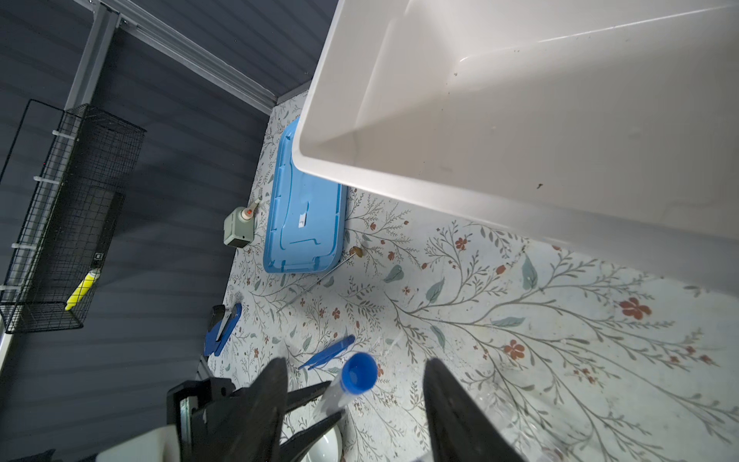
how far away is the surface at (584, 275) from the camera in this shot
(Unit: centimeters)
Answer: Roughly 21.3cm
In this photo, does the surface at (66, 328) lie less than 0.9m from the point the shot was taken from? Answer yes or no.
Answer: Yes
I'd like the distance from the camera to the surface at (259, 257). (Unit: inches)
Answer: Roughly 24.5in
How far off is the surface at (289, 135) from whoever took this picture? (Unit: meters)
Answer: Roughly 0.635m
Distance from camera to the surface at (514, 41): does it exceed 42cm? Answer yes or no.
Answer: No
